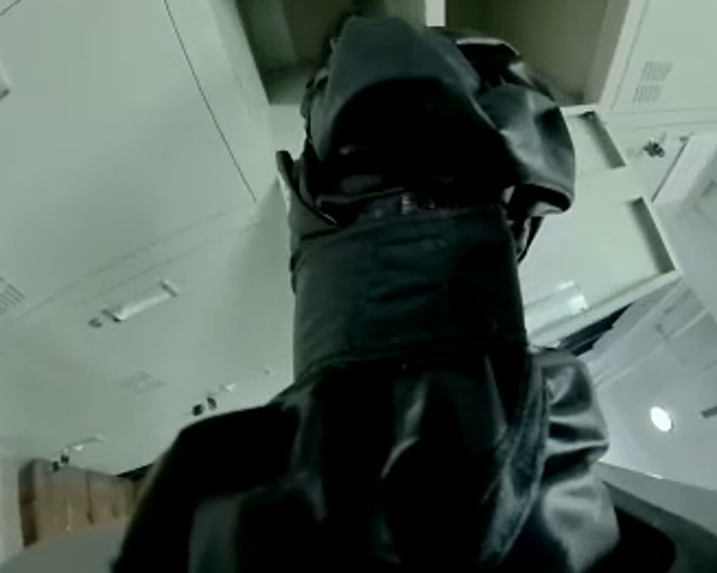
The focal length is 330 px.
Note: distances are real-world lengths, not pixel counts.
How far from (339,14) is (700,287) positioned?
202.2cm

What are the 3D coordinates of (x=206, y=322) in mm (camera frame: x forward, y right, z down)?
(467, -217, 49)

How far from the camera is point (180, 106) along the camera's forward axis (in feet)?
0.833

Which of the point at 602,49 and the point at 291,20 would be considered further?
the point at 291,20

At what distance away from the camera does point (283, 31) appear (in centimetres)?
52.2

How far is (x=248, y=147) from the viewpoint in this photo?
0.989 ft

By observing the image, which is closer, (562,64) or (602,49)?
(602,49)

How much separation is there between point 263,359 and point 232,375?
7.1 cm

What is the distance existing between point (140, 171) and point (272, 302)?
0.246 m

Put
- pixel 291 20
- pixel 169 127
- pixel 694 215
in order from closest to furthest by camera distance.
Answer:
pixel 169 127 → pixel 291 20 → pixel 694 215

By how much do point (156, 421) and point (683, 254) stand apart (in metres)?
2.345

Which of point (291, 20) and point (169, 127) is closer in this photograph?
point (169, 127)

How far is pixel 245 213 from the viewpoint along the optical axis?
355 millimetres

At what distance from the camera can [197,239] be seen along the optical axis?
0.361m

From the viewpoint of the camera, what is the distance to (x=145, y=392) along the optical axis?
55.4 centimetres

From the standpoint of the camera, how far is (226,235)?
36.8cm

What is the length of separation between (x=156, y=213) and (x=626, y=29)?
552 millimetres

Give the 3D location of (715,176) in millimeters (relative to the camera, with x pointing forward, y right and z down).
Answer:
(1046, 1795, -630)

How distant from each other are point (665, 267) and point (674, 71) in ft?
1.010

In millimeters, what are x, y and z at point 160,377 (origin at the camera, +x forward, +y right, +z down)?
(533, -340, 147)

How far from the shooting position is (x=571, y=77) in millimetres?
355

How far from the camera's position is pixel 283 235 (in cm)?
39.3

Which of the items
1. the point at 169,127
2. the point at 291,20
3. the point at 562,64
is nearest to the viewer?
the point at 169,127
